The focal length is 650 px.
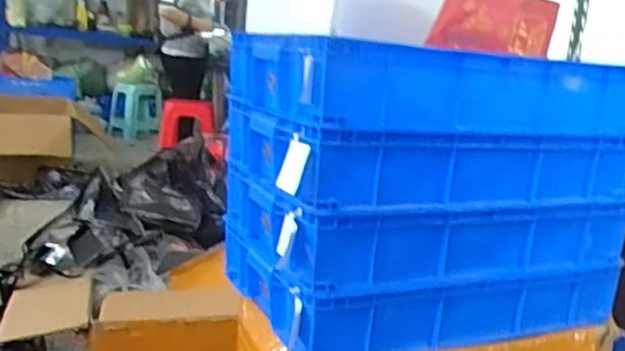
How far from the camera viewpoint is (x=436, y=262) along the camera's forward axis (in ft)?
3.008

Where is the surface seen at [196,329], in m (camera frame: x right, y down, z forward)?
(-0.241, 0.321, 1.355)

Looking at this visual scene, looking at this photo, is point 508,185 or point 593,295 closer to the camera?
point 508,185

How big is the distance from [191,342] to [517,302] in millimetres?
686

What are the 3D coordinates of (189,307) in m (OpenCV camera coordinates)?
(-0.299, 0.323, 1.588)

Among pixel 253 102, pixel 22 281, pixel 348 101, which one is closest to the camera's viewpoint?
pixel 348 101

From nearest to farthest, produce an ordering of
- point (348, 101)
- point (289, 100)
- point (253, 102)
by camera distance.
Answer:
point (348, 101), point (289, 100), point (253, 102)

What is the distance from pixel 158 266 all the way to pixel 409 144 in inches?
37.39

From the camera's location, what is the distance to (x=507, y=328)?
988 mm

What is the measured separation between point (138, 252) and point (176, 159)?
52.7 centimetres

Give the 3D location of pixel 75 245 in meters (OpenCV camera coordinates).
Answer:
(-0.586, 0.175, 1.640)

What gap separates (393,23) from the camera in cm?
130.5

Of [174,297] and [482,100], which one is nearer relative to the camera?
[482,100]

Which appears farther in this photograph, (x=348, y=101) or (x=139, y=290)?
(x=139, y=290)

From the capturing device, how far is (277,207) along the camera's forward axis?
94.1 cm

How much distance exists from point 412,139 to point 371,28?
0.502 meters

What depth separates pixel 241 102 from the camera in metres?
1.052

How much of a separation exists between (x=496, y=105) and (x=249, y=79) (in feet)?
1.279

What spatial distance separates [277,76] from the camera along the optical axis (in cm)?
93.0

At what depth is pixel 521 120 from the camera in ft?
3.002

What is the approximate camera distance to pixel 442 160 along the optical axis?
0.875 meters

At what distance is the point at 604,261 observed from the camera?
3.375 ft

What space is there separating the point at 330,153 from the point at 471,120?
0.211 metres
